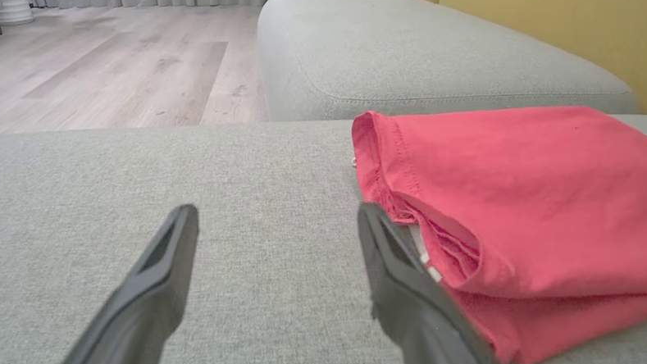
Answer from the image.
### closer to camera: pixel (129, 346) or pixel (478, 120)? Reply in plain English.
Pixel (129, 346) is closer.

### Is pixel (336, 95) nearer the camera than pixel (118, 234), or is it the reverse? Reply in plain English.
Pixel (118, 234), it seems.

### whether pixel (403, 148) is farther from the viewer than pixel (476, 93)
No.

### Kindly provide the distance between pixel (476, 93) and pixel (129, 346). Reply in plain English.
Roughly 24.4 inches.

